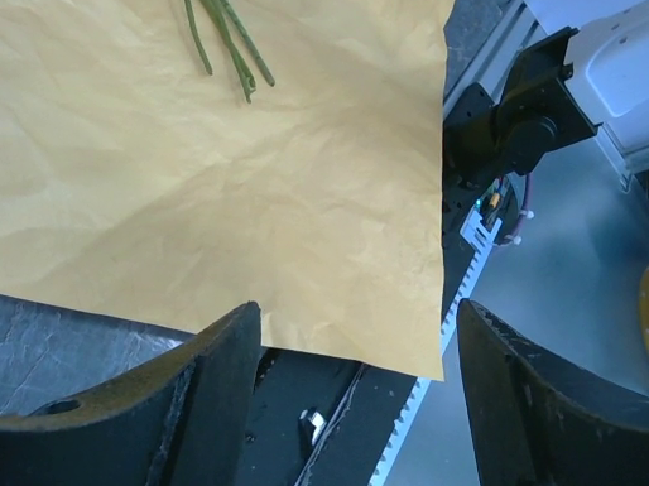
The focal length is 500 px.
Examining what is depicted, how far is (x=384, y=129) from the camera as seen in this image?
0.438 metres

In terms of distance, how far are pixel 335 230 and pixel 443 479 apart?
223 millimetres

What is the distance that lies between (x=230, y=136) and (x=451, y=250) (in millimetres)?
224

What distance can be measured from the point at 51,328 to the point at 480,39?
0.522m

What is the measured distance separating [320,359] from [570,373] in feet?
0.921

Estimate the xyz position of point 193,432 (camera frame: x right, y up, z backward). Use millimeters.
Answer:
(-24, -35, -93)

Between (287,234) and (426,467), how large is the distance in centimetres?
21.7

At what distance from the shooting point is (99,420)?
2.58 inches

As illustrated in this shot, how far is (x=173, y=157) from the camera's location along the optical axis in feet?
1.096

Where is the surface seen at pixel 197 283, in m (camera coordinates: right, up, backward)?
(-0.080, -0.026, -0.320)

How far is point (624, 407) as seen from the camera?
69 millimetres

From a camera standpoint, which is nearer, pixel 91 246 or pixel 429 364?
pixel 91 246

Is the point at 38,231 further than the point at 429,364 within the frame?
No

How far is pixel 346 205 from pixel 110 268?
0.574ft

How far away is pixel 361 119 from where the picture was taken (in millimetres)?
430

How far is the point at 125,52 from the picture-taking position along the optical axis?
331 mm

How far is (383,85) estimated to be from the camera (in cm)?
45.7

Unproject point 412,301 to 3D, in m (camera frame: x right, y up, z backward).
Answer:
(0.068, -0.045, -0.376)

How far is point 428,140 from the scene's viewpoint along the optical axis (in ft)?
1.480

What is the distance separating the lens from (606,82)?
330mm

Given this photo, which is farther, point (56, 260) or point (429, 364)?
point (429, 364)

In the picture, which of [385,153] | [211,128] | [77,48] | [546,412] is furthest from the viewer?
[385,153]

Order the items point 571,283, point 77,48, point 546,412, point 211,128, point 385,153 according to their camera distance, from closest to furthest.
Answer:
point 546,412
point 77,48
point 211,128
point 385,153
point 571,283
